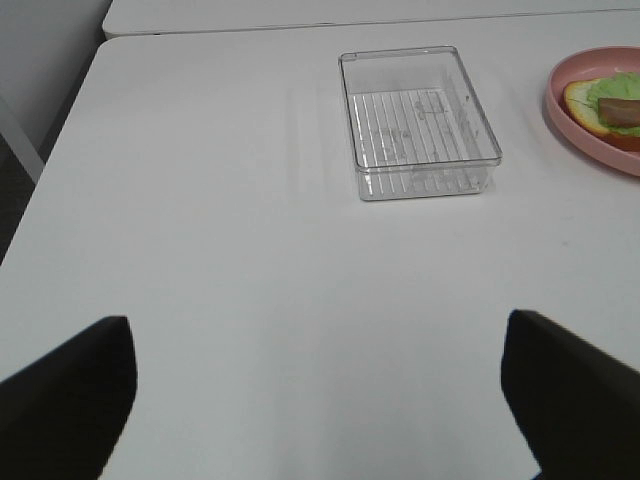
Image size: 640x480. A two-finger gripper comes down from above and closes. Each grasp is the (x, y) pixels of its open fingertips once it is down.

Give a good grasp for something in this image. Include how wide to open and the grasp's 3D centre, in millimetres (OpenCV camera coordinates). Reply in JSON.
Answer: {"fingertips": [[442, 112], [487, 110]], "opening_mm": 48, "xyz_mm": [157, -114, 531]}

